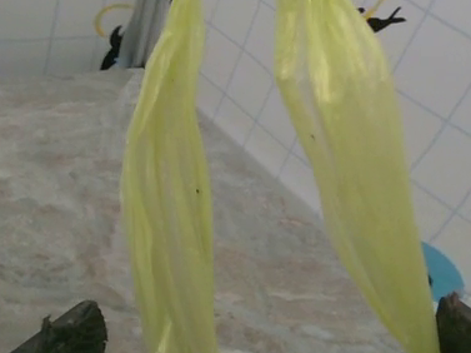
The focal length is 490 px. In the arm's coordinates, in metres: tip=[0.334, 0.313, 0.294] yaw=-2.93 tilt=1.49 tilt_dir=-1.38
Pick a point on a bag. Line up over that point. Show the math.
Bag: at (332, 74)
Where the gripper would land: below the picture
Error right in the picture ≈ -0.005 m
Error up in the picture ≈ 0.012 m
Picture right, in the arm's axes = (cos(yaw), sin(yaw)) = (cos(-2.93), sin(-2.93)) = (-0.978, -0.210)
Picture up, in the arm's axes = (-sin(yaw), cos(yaw)) = (0.210, -0.978)
Move = error right · picture right + error up · picture up = -0.005 · (-0.978, -0.210) + 0.012 · (0.210, -0.978) = (0.007, -0.011) m
Goal = tip + move = (0.334, 0.313) + (0.007, -0.011) = (0.341, 0.302) m
Distance to move = √(0.007² + (-0.011)²) = 0.013 m
Lined up to begin with (within 0.02 m)? 0.013 < 0.02, so yes
